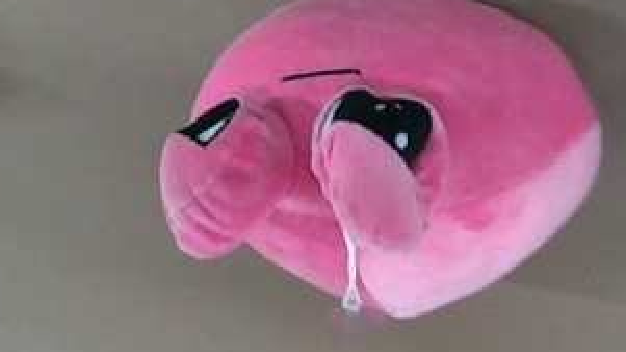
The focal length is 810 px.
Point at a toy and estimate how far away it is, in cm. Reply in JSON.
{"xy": [392, 142], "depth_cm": 26.0}
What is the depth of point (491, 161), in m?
0.299
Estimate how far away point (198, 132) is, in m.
0.281
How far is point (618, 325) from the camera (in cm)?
43.5
